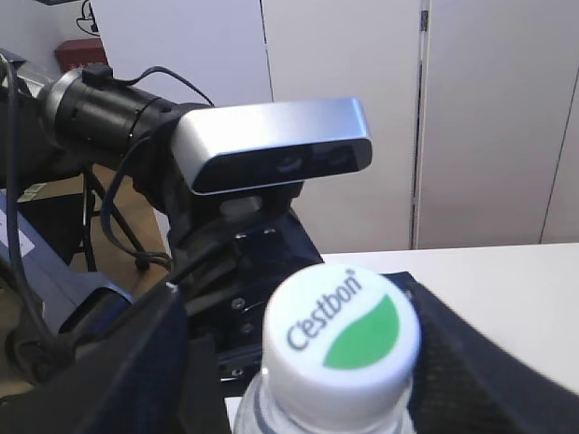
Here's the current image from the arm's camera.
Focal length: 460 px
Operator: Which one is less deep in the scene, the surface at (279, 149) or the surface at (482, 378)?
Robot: surface at (482, 378)
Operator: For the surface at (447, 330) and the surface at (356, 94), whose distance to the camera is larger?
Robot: surface at (356, 94)
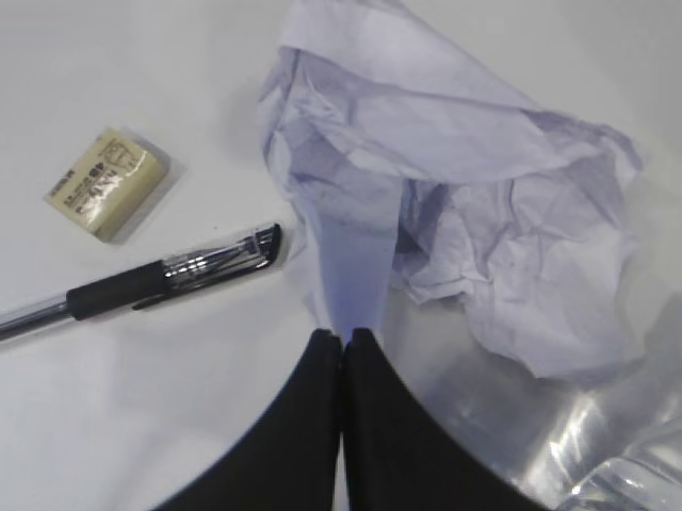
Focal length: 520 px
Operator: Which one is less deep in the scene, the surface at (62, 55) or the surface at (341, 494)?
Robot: surface at (341, 494)
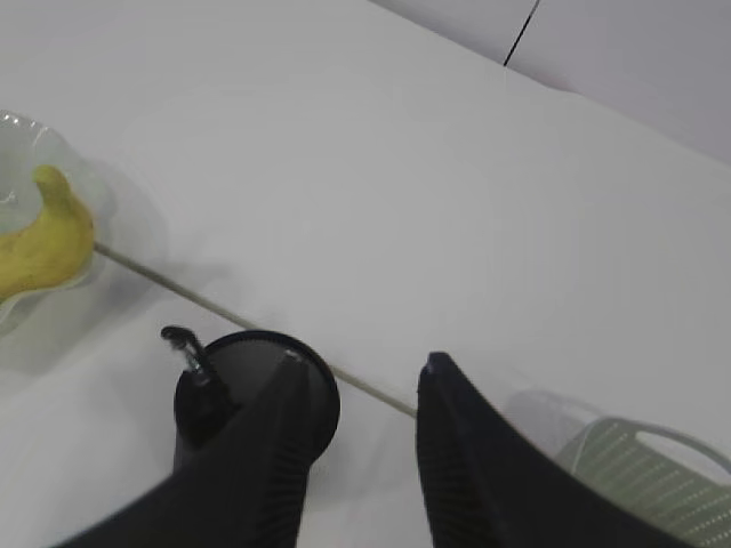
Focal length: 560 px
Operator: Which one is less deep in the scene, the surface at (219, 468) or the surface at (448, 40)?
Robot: surface at (219, 468)
